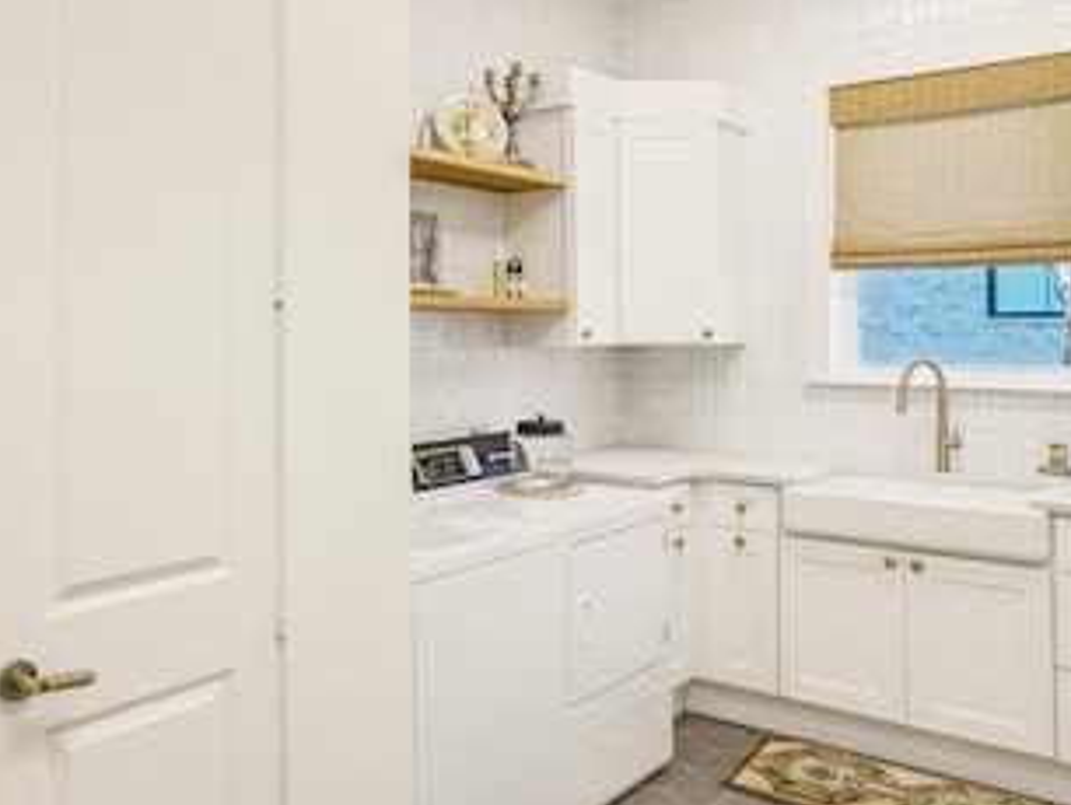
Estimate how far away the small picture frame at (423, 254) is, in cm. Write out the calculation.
Opposite edges: (424, 211), (424, 289)
True size ≈ 27.1 cm
Size in the image = 289 − 211 = 78 px
Focal length ≈ 1050 px
Depth = focal length × true size ÷ size in the image = 1050 × 27.1 ÷ 78 = 364.8 cm
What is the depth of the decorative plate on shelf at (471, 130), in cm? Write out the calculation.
Opposite edges: (432, 126), (508, 126)
True size ≈ 26.8 cm
Size in the image = 508 − 432 = 76 px
Depth = focal length × true size ÷ size in the image = 1050 × 26.8 ÷ 76 = 370.3 cm
